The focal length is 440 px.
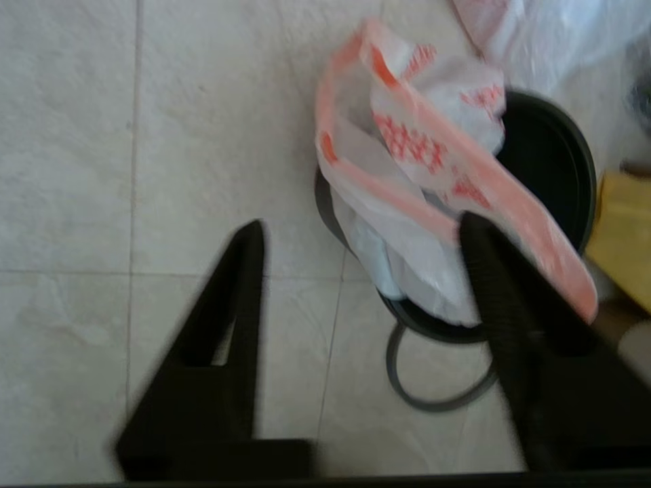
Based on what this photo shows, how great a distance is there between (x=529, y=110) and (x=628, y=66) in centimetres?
50.9

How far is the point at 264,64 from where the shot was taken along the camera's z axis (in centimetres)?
58.6

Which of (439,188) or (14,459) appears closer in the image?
(439,188)

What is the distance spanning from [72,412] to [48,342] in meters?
0.114

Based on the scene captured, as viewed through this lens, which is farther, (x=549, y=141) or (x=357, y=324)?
(x=357, y=324)

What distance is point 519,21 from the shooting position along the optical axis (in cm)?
59.9

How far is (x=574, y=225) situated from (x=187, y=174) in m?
0.469

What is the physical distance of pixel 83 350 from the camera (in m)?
0.609

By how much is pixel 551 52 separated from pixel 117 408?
80.3 cm

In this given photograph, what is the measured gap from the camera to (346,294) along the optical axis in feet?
2.315

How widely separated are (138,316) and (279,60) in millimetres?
402

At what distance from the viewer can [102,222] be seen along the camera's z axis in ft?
1.876

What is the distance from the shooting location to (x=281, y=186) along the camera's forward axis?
24.80 inches

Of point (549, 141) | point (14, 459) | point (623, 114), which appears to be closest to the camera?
point (549, 141)

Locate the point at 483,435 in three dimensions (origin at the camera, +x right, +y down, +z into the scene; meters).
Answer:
(0.323, 0.391, 0.889)

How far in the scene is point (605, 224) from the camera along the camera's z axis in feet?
2.525

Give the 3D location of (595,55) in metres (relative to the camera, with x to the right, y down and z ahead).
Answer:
(0.402, -0.280, 0.653)

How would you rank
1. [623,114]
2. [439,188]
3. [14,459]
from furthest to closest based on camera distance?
1. [623,114]
2. [14,459]
3. [439,188]

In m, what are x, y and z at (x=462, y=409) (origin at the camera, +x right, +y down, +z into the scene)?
(0.266, 0.321, 0.850)

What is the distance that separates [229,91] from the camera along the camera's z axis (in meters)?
0.579

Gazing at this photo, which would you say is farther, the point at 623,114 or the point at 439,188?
the point at 623,114

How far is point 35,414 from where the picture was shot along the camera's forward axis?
61.4 centimetres

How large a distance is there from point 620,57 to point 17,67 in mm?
894
